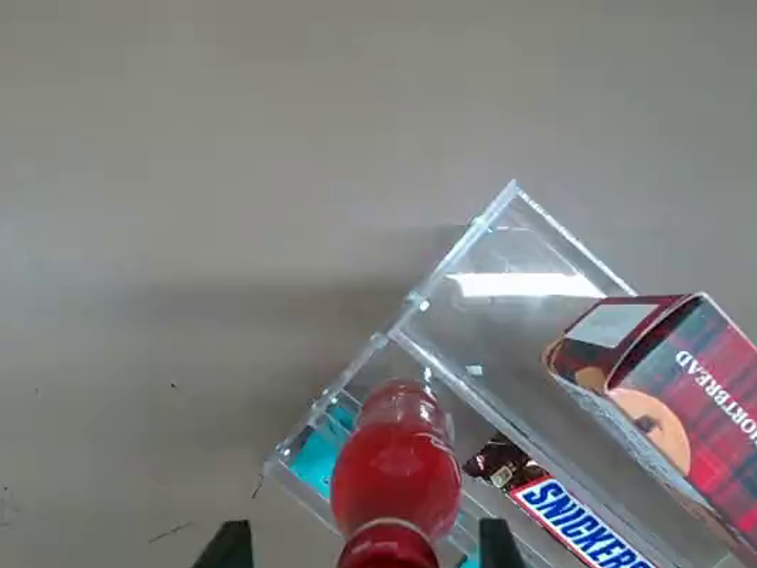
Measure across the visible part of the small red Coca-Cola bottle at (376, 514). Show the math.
Physical size ≈ 4.5 cm
Edge pixels: (334, 514), (456, 514)
Apparent size = 456 - 334 = 122 px
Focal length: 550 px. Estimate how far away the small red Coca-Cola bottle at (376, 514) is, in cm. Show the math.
Distance = focal length * physical size / apparent size = 550 * 4.5 / 122 = 20.3 cm
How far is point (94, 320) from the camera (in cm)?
39.5
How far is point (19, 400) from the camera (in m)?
0.40
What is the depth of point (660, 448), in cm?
16.5
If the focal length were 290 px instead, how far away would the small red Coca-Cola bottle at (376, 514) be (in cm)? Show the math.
Distance = focal length * physical size / apparent size = 290 * 4.5 / 122 = 10.7 cm
